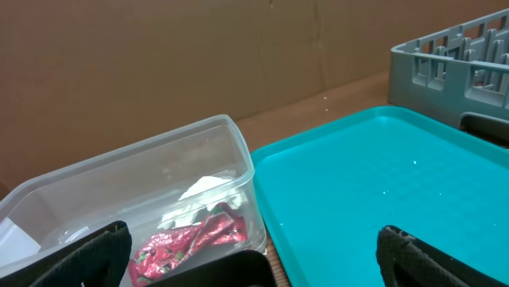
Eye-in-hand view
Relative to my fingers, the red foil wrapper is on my left.
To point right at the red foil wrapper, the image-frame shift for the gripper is down.
